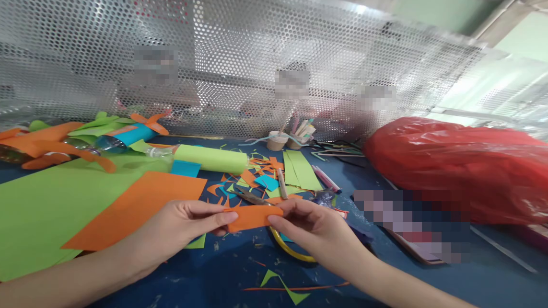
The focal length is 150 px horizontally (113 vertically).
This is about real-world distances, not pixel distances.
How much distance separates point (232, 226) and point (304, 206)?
3.72 inches

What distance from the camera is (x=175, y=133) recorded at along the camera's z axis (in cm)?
50.1

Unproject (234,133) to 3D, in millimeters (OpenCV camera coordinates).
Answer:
(-149, -104, 555)

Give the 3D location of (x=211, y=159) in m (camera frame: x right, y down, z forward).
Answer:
(-0.140, 0.015, 0.320)

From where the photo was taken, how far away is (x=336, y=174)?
1.546 ft

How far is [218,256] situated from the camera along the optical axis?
7.78 inches

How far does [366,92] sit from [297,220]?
186.0 centimetres

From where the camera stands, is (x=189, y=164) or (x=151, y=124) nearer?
(x=189, y=164)

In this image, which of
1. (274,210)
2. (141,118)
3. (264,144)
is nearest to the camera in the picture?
(274,210)

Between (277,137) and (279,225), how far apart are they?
0.359m

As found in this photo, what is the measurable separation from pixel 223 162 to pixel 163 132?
269mm

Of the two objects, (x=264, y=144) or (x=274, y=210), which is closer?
(x=274, y=210)

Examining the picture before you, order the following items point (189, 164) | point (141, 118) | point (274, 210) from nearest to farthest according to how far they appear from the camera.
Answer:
point (274, 210) < point (189, 164) < point (141, 118)

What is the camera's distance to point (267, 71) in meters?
1.822

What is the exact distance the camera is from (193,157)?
0.313 metres

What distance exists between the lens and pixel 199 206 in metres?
0.171

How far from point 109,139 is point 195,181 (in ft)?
0.836

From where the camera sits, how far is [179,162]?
0.973ft

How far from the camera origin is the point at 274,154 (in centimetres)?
51.1

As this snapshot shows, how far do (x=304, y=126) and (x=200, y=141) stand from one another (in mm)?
363

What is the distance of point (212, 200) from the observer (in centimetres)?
27.8

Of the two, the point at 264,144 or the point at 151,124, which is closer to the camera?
the point at 151,124

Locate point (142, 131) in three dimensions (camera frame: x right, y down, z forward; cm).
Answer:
(-36.4, -8.1, 36.6)
